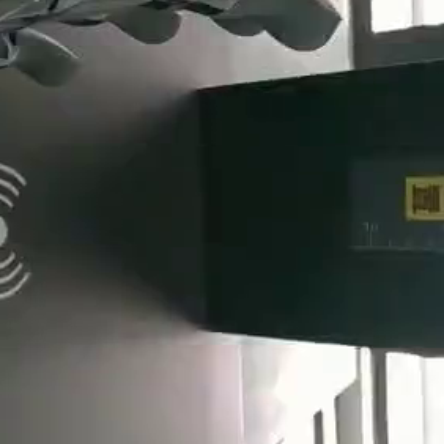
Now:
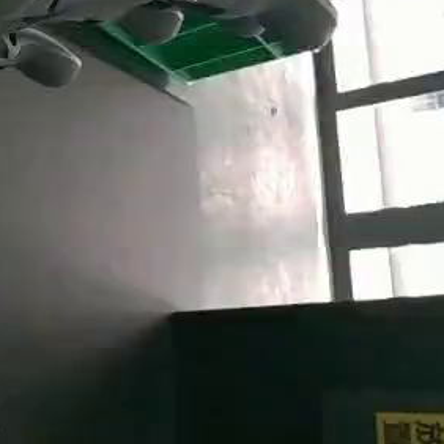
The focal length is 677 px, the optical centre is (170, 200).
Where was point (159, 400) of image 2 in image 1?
[186, 176]
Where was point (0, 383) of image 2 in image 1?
[28, 138]
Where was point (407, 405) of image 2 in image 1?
[436, 169]
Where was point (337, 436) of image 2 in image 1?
[364, 203]
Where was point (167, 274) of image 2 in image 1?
[193, 52]
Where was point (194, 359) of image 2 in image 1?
[221, 136]
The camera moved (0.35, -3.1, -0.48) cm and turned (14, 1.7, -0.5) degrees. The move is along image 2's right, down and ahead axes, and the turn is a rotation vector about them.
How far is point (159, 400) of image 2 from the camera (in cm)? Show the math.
Same point in image 1: (186, 176)
Lens distortion: small
Corrected for the turn = (186, 176) rotated by (-14, -1.7, 0.5) degrees = (165, 344)
Parallax in y = 344 - 400 = -56 px
Pixels from centre = 344 - 200 = 144 px
Depth = (focal length * move down - pixels from centre * move ahead) / parallax = (677 * (-3.1) - 144 * (-0.48)) / (-56) = (-2098.7 - (-69.12)) / (-56) = -2029.58 / (-56) = 36.2 cm
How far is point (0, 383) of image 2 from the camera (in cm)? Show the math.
Same point in image 1: (28, 138)
Lens distortion: small
Corrected for the turn = (28, 138) rotated by (-14, -1.7, 0.5) degrees = (5, 303)
Parallax in y = 303 - 383 = -80 px
Pixels from centre = 303 - 200 = 103 px
Depth = (focal length * move down - pixels from centre * move ahead) / parallax = (677 * (-3.1) - 103 * (-0.48)) / (-80) = (-2098.7 - (-49.44)) / (-80) = -2049.26 / (-80) = 25.6 cm
